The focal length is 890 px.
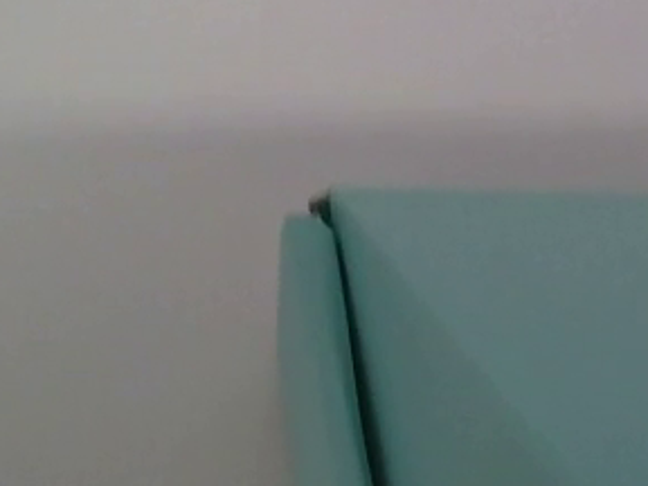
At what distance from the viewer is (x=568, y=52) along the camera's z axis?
0.667 ft

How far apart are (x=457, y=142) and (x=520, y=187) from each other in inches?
0.65

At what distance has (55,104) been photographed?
17.6 cm

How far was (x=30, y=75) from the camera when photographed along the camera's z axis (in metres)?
0.177

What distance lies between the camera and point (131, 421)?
0.161 metres

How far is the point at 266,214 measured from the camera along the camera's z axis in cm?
17.8

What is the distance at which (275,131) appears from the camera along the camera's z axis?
0.601 ft

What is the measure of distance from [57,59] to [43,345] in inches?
2.14

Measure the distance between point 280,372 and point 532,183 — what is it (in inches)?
2.77

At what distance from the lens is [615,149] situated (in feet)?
0.652

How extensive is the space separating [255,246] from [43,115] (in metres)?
0.045

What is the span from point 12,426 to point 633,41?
0.158 meters

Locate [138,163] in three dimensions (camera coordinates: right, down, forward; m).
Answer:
(-0.034, -0.014, 0.176)

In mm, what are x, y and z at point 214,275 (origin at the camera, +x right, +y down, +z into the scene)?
(-20, 7, 172)

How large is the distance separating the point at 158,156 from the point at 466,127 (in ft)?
0.211

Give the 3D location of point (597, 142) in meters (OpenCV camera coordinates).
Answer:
(0.062, -0.023, 0.198)

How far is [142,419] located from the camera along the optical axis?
0.530ft

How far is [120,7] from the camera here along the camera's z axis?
184mm
